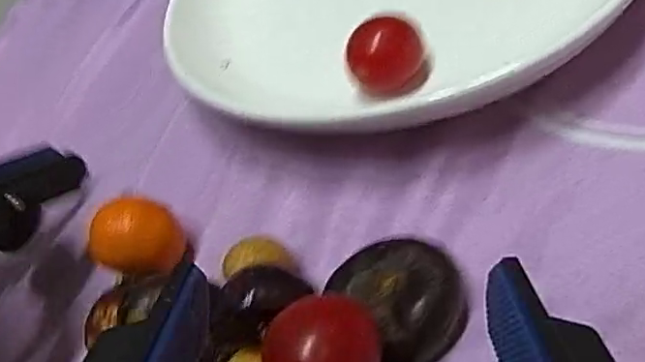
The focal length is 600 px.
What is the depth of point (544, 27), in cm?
23.0
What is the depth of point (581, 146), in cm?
19.6
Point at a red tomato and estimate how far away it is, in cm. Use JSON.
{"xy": [323, 338], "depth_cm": 13.9}
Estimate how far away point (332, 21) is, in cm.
29.0
